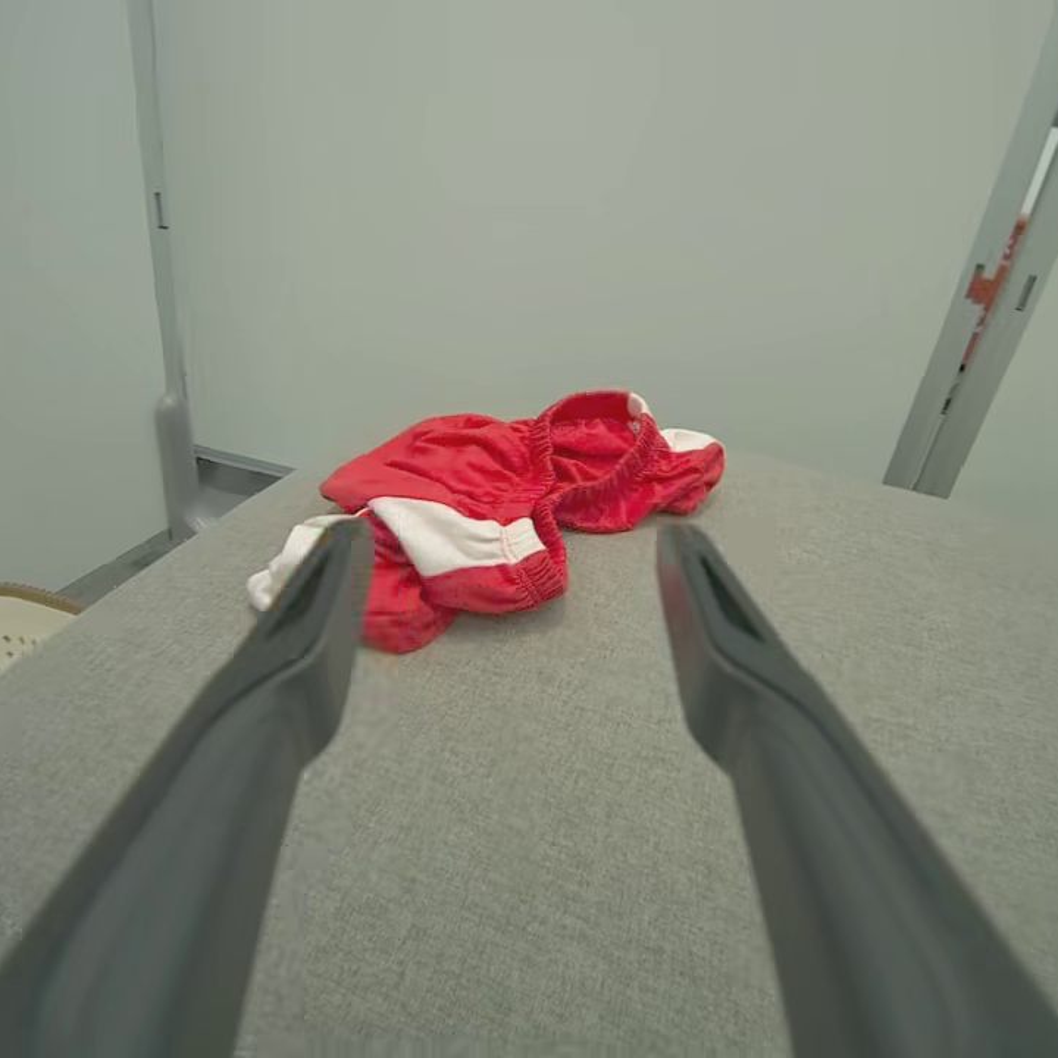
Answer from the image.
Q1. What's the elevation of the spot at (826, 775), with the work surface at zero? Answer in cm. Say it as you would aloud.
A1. Seventeen centimetres.

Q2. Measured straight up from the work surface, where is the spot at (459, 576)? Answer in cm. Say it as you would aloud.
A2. Three centimetres.

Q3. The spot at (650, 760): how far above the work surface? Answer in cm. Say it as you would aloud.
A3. Zero centimetres.

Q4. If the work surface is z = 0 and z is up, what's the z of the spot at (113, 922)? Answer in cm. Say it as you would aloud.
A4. Seventeen centimetres.

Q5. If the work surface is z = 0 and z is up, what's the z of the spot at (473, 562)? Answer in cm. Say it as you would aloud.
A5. Three centimetres.

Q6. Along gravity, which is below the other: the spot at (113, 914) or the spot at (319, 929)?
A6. The spot at (319, 929).

